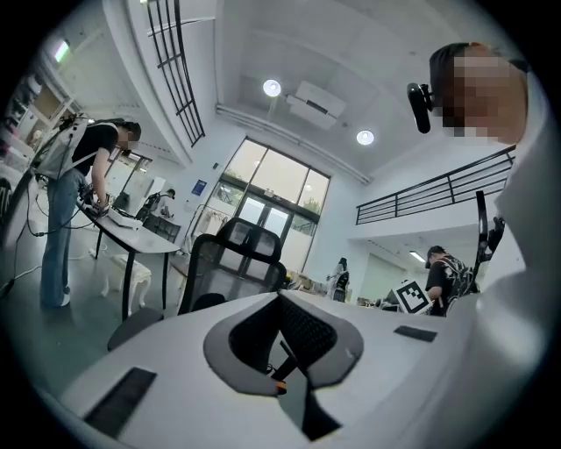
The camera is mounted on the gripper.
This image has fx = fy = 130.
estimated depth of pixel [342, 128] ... 377 cm
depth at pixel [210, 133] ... 377 cm
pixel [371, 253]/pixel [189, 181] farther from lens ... pixel [371, 253]
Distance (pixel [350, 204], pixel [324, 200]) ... 103 cm
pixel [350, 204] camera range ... 469 cm
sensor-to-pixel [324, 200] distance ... 470 cm
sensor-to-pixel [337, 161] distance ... 443 cm
